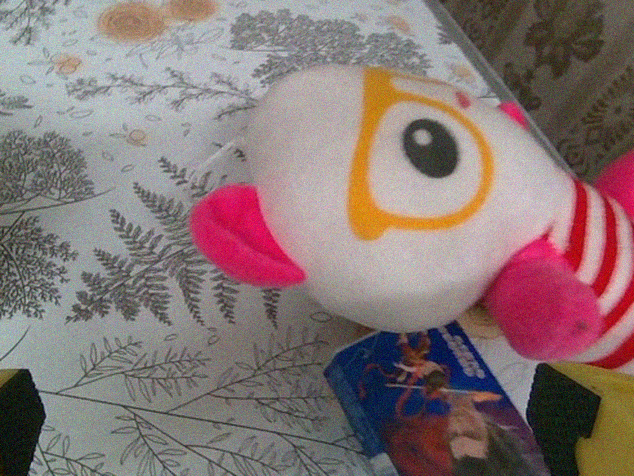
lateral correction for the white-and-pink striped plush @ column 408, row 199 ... right
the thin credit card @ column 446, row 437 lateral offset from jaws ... right by 2.2 inches
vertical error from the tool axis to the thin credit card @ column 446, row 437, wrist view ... down by 2.8 inches
